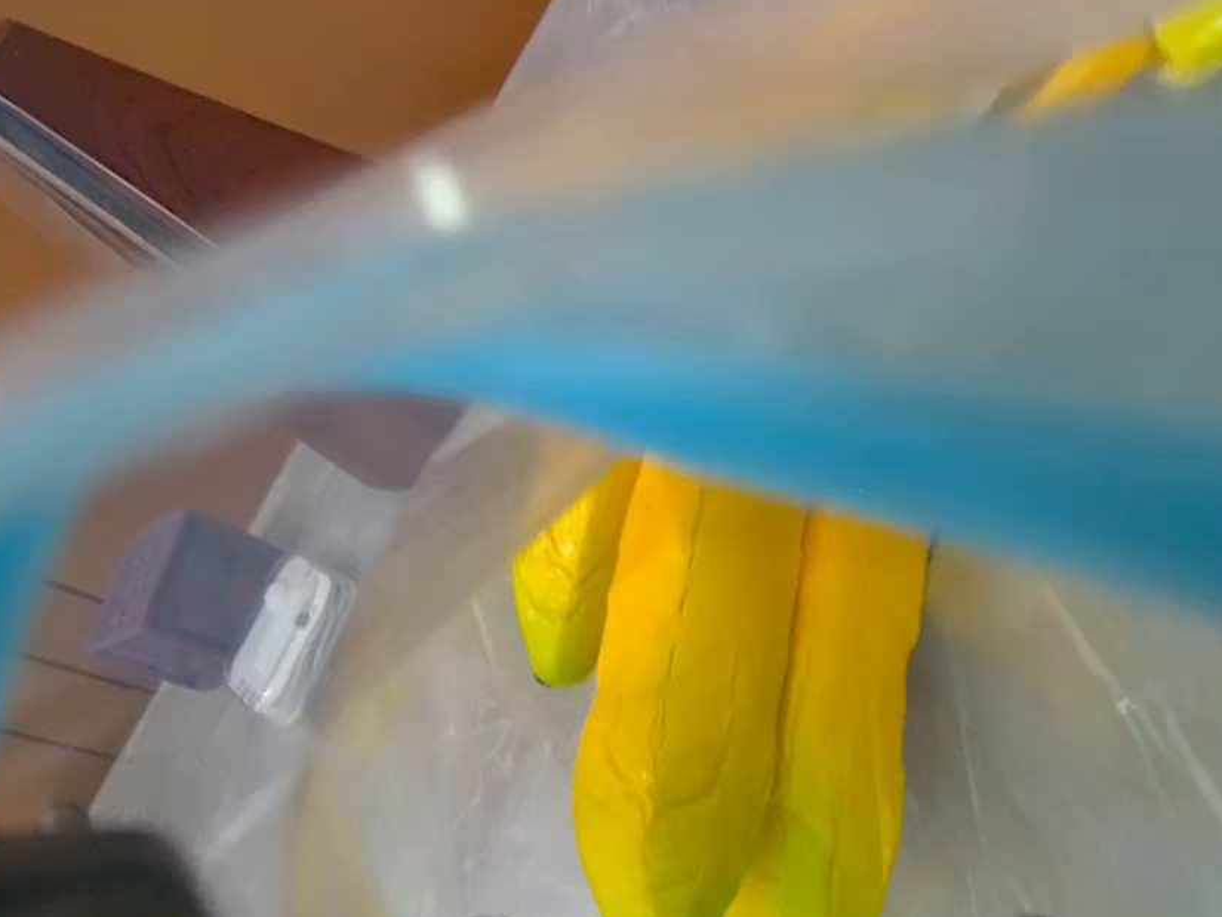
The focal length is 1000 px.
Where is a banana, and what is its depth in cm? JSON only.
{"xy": [812, 898], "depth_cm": 16.9}
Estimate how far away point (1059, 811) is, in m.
0.196
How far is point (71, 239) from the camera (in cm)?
35.9
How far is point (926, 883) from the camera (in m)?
0.208
